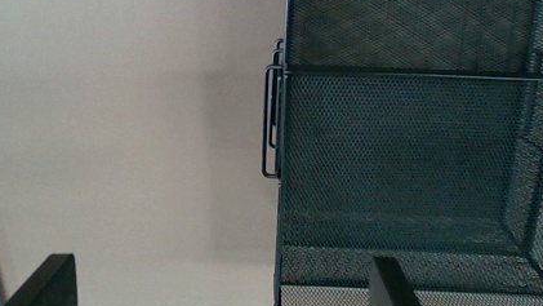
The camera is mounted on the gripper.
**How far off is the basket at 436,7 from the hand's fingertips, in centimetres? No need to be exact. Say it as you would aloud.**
thirty-nine centimetres

